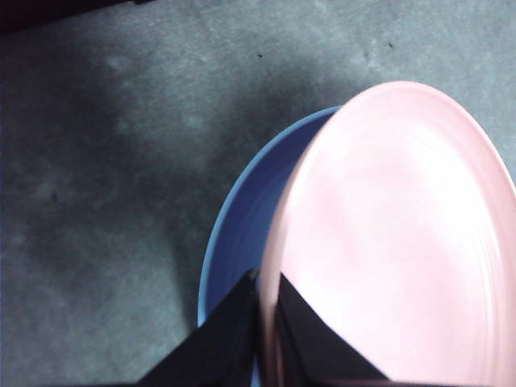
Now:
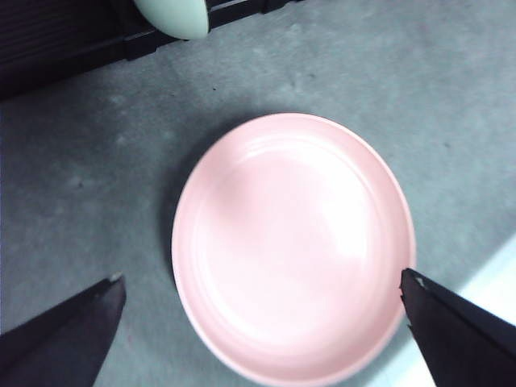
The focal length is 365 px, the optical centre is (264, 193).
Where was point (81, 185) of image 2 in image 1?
[54, 197]
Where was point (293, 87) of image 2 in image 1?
[367, 59]
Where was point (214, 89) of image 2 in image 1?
[259, 55]
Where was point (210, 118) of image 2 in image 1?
[253, 98]
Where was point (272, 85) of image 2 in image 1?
[338, 56]
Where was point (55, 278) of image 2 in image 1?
[8, 353]
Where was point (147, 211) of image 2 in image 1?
[160, 240]
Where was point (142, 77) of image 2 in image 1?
[155, 31]
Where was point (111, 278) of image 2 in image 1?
on the gripper
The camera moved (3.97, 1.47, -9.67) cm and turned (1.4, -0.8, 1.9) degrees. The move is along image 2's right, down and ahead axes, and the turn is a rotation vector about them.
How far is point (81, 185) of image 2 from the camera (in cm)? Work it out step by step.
In image 1: (54, 197)
Lens distortion: small
Without the rotation = (54, 197) rotated by (-1.4, 0.8, -1.9) degrees = (61, 213)
Shift in y = 213 - 185 = 28 px
Pixels from centre = 213 - 193 = 20 px
Depth = (focal length · move down - pixels from centre · move ahead) / shift = (365 · 1.47 - 20 · (-9.67)) / 28 = (536.55 - (-193.4)) / 28 = 729.95 / 28 = 26.1 cm
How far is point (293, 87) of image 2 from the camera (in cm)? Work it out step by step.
In image 1: (367, 59)
Lens distortion: small
Without the rotation = (367, 59) rotated by (-1.4, 0.8, -1.9) degrees = (367, 65)
Shift in x = 367 - 293 = 74 px
Pixels from centre = 367 - 264 = 103 px
Depth = (focal length · move right - pixels from centre · move ahead) / shift = (365 · 3.97 - 103 · (-9.67)) / 74 = (1449.05 - (-996.01)) / 74 = 2445.06 / 74 = 33.0 cm
